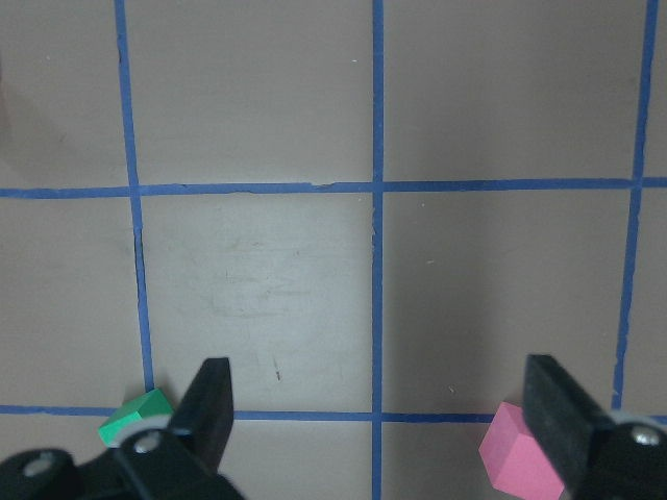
If I want a cropped picture showing the pink cube at (519,469) without the green cube at (149,405), should I cut from the left or right side?
a. right
b. left
b.
Were the green cube at (149,405) swapped with the pink cube at (519,469), would the green cube at (149,405) move toward the left side of the frame?
a. yes
b. no
b.
